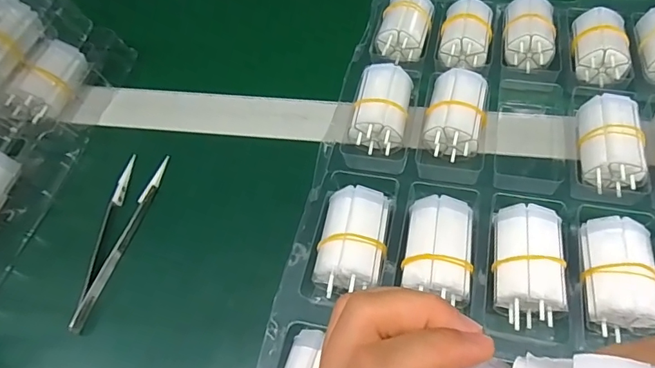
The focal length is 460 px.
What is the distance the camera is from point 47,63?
1.264 feet

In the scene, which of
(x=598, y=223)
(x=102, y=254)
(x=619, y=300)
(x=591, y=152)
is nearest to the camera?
(x=619, y=300)

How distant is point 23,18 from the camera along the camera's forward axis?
36.5cm

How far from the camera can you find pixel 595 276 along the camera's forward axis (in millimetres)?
241

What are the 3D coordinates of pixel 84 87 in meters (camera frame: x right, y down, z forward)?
(-0.198, -0.082, 0.411)

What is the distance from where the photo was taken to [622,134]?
26.8 cm

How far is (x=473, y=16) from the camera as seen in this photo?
349 millimetres

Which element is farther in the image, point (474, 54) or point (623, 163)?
point (474, 54)

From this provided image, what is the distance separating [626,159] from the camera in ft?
0.866

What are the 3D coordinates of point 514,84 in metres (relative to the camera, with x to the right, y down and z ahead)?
(0.150, -0.079, 0.342)

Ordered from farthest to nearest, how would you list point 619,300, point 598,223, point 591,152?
point 591,152, point 598,223, point 619,300

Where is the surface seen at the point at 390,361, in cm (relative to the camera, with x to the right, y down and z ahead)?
(2.0, 5.3, 14.2)

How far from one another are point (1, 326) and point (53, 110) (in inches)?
6.27

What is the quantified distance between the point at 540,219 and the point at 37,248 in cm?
34.0

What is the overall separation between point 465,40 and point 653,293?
0.700 ft

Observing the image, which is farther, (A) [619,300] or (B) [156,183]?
(B) [156,183]

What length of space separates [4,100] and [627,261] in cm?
43.4

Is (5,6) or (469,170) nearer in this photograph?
(469,170)

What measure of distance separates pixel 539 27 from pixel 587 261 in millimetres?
193

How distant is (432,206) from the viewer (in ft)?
0.888

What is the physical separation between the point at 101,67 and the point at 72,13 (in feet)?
0.179

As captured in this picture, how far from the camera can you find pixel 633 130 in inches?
10.64

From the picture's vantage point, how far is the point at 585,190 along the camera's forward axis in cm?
28.9
